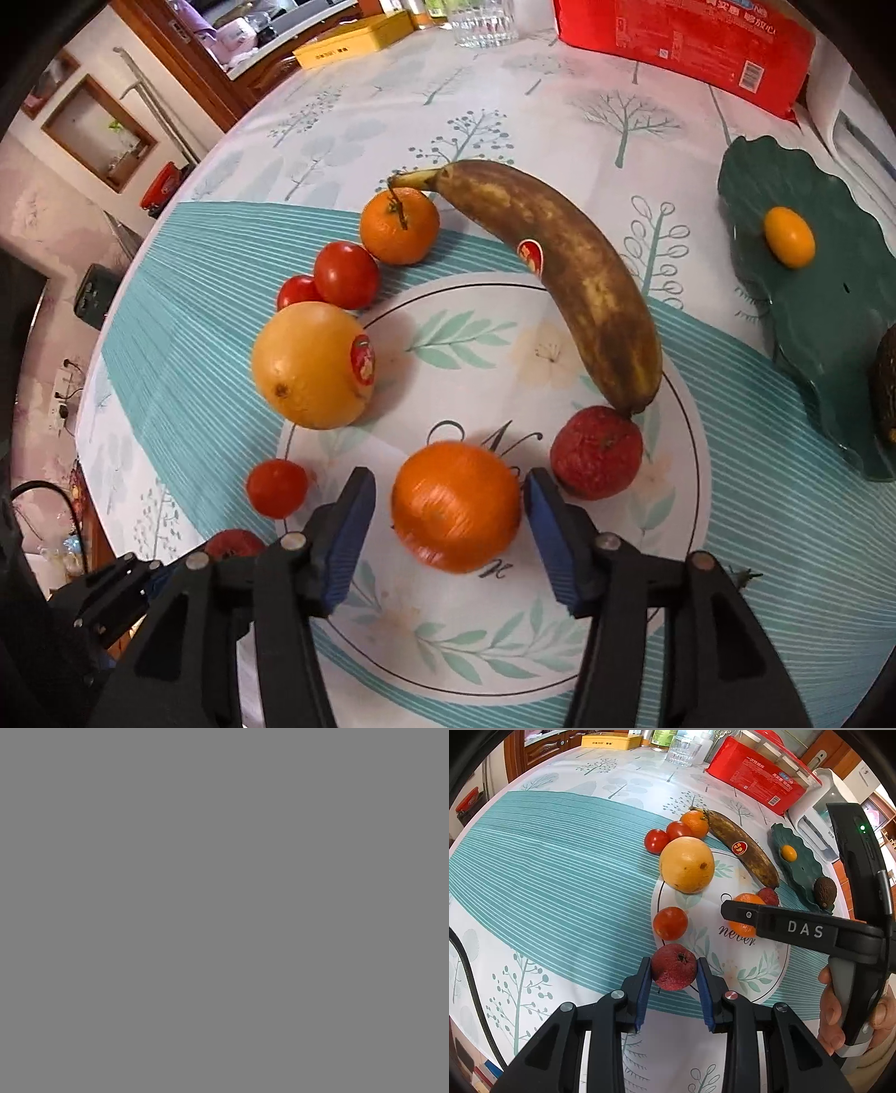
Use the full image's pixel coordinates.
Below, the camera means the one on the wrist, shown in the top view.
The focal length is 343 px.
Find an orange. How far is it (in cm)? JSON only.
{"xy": [456, 503], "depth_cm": 9.8}
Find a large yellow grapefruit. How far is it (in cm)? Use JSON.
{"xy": [311, 364], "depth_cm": 11.6}
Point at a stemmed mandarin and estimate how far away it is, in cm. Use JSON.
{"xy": [399, 226], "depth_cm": 14.3}
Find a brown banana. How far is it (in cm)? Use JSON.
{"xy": [565, 269], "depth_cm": 11.3}
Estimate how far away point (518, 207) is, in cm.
12.7
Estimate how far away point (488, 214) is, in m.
0.138
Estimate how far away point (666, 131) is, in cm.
16.0
